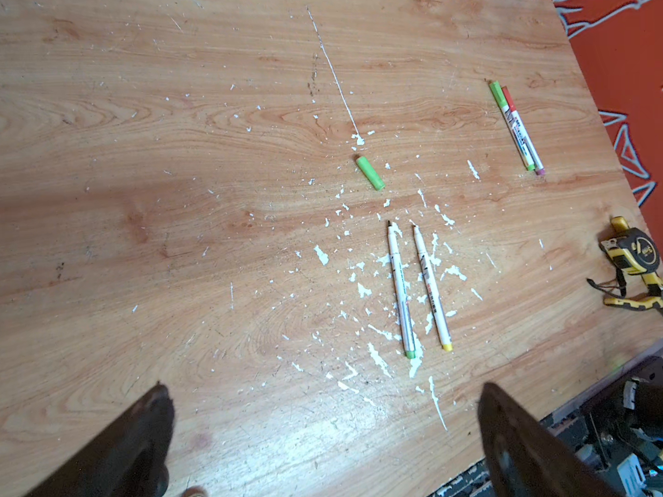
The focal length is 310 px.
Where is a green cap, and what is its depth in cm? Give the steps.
Position in the image: (362, 163)
Edges: (358, 156), (382, 189)
Apparent size = sqrt((382 - 358)^2 + (189 - 156)^2) = 41 px
True size: about 4.4 cm
Distance from the camera = focal length * true size / apparent size = 310 * 4.4 / 41 = 33.3 cm
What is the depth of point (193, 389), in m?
0.249
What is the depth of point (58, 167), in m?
0.253
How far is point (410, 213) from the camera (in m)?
0.371
